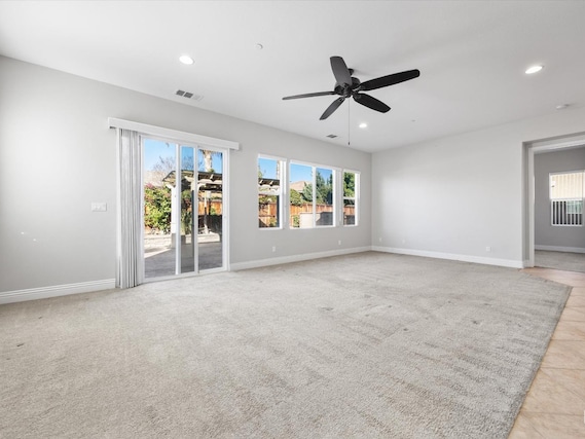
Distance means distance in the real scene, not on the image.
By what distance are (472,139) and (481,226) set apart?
2130 mm

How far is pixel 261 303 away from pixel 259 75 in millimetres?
3219

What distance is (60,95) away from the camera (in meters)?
3.79

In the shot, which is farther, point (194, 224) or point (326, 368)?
point (194, 224)

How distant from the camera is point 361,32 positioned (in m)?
2.88

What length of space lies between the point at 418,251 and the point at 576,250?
4.58 m

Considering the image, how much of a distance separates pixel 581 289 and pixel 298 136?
19.6 feet

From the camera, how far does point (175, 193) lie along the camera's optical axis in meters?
4.79

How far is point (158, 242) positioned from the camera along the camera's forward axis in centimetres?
489

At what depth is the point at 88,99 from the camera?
3.98m

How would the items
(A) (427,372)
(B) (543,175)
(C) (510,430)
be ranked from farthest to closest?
(B) (543,175)
(A) (427,372)
(C) (510,430)

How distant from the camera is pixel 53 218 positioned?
3.74 metres

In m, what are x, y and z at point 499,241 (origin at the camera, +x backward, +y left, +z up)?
(-5.93, -4.72, -0.49)

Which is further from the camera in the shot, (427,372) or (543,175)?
(543,175)

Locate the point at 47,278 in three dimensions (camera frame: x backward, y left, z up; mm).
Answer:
(-3698, 3407, -818)

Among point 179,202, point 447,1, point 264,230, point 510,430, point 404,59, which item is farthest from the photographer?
point 264,230

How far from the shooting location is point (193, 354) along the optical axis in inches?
84.6

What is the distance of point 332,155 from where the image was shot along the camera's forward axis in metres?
7.46

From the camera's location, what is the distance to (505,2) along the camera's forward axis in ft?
8.05

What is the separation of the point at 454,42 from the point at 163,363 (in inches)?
173

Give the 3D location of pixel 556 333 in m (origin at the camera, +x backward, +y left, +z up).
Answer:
(-2.51, -2.56, -1.10)

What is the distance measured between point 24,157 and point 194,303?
9.93 feet

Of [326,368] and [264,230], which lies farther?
[264,230]
